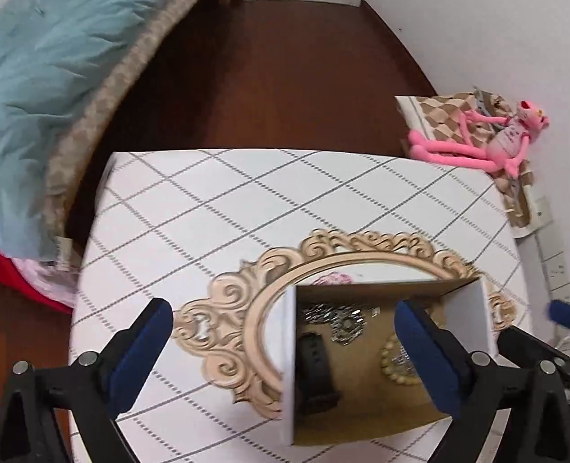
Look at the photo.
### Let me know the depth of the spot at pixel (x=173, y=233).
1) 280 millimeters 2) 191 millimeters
1

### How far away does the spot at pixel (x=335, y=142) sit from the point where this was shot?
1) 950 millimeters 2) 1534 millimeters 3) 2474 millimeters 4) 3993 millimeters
1

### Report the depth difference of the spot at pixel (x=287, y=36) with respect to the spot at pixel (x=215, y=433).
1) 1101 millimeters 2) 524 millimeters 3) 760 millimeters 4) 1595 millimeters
1

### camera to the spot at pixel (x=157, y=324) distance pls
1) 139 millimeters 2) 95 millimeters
2

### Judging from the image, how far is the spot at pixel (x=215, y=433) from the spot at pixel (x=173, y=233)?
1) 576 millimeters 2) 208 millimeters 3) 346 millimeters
2

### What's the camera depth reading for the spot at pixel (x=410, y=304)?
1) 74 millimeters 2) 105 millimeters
2

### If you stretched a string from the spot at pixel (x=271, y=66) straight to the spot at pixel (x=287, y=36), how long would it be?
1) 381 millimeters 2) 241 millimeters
1

